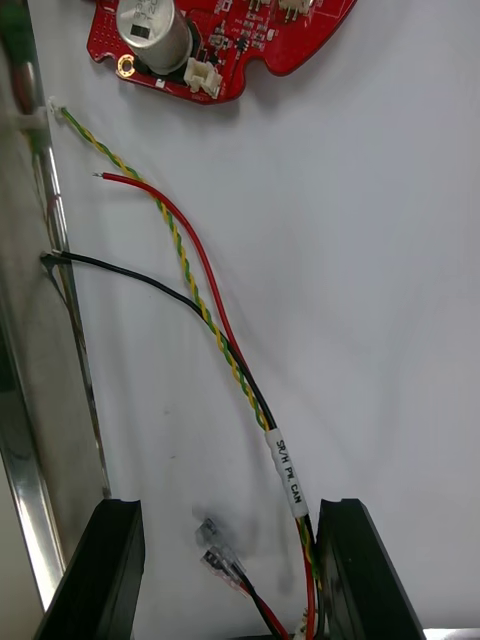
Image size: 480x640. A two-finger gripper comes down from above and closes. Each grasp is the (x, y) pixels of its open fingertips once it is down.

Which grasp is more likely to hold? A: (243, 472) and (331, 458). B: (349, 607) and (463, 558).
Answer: A

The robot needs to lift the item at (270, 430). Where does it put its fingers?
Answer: [[236, 451], [312, 417]]

